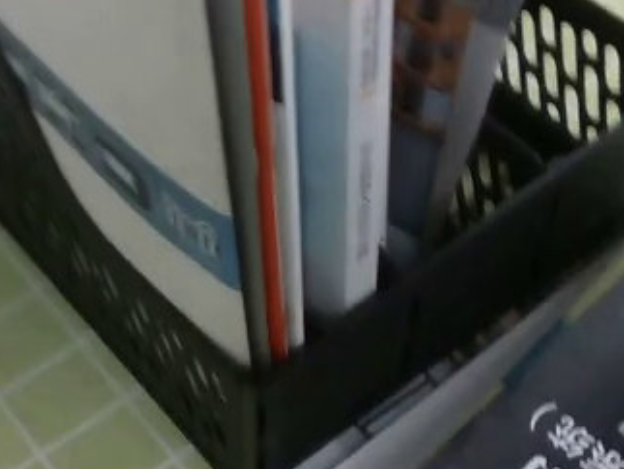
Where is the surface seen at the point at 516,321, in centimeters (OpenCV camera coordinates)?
(9.7, 4.2, 57.0)

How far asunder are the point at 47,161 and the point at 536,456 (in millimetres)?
234

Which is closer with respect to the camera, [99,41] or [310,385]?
[99,41]

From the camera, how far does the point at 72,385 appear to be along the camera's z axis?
574 mm

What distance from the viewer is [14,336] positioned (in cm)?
59.3

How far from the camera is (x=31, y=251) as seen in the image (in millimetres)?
616

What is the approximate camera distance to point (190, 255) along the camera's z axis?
1.376 ft

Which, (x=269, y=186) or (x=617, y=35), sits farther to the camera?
(x=617, y=35)

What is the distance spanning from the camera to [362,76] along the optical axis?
36.1cm

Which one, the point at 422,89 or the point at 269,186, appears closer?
the point at 269,186

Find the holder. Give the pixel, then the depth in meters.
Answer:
[456, 275], 0.496 meters

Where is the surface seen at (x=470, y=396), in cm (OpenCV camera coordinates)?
(6.9, 7.2, 52.3)

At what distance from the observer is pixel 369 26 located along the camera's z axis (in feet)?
1.136

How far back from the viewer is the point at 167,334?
500 mm

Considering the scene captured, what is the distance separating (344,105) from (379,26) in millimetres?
29

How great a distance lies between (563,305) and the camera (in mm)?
556

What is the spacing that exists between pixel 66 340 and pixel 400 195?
187 mm

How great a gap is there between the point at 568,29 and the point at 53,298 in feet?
0.956
